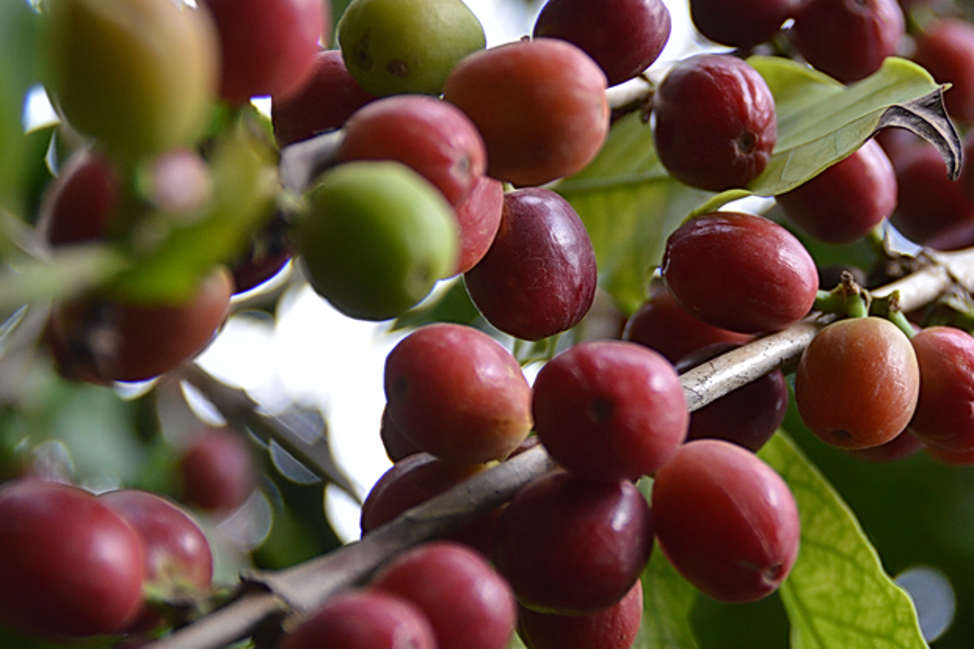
measured depth of the coffee cherry at column 54, row 561	0.14 m
the yellow-green coffee cherry at column 377, row 239 camera depth	0.14 m
the point at column 797, row 372 depth from viewpoint	0.19 m
